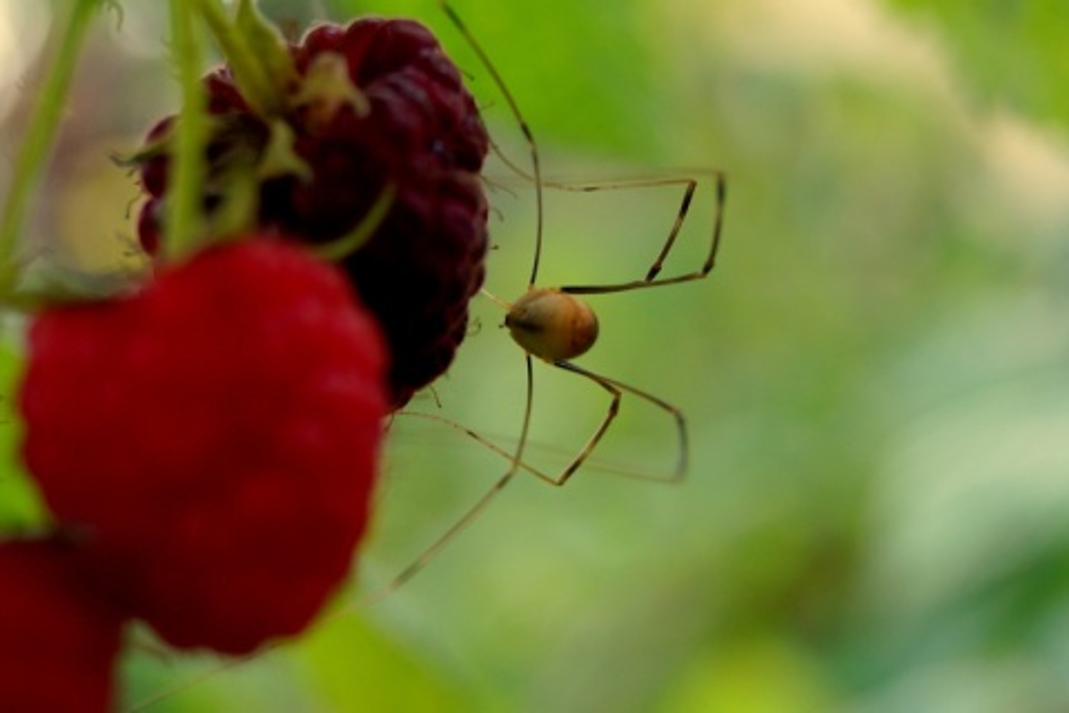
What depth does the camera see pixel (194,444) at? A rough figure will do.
5 in
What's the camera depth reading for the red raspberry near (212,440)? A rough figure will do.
5 in
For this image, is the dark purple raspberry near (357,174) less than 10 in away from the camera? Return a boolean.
True
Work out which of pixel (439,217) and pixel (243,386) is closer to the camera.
Pixel (243,386)
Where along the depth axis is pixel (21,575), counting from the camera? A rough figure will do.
5 in
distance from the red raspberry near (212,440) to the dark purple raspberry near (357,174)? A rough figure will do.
1 in
